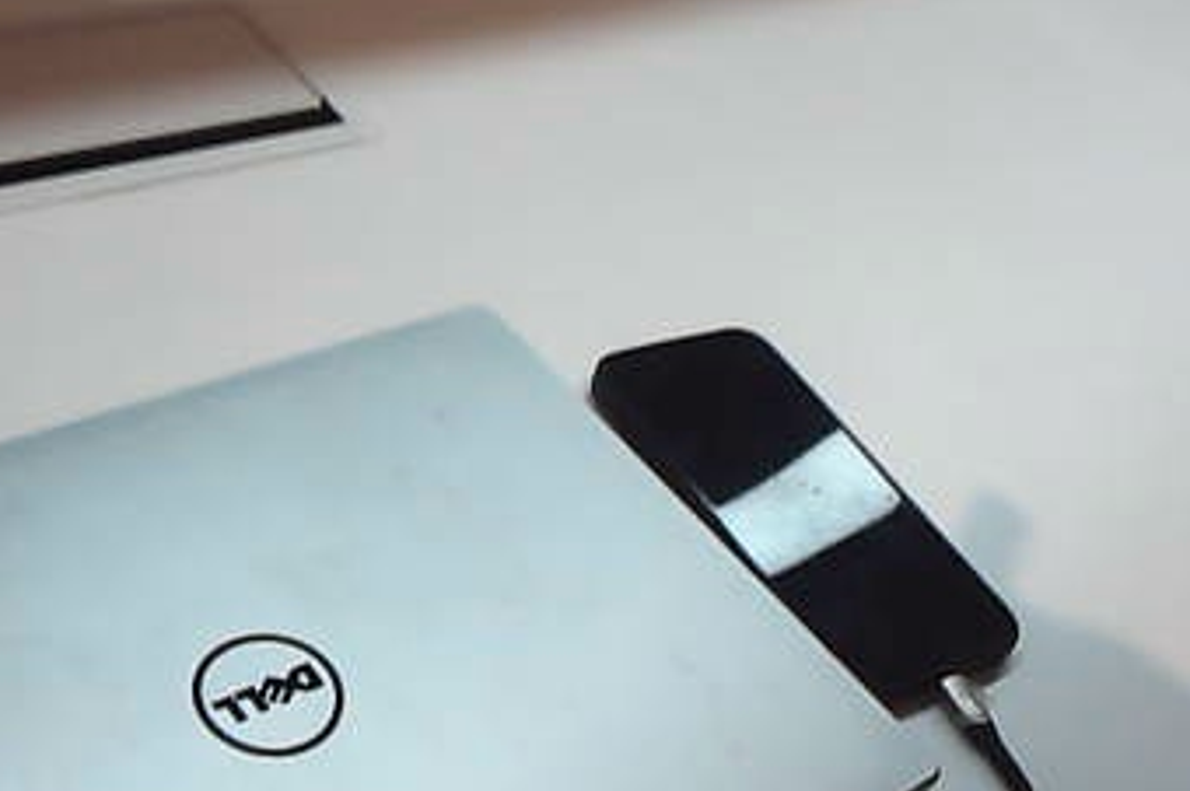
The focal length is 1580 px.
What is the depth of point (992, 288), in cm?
69.4
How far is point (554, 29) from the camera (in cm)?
77.7
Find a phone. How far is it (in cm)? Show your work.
Pixel: (708, 411)
Endpoints: (649, 347), (981, 678)
Size in the image = √((981 - 649)² + (678 - 347)²) = 469 px
Physical size ≈ 16.6 cm
Distance = focal length × physical size / size in the image = 1580 × 16.6 / 469 = 55.9 cm
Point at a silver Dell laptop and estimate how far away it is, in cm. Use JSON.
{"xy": [390, 694], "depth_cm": 43.2}
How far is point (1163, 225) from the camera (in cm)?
77.6
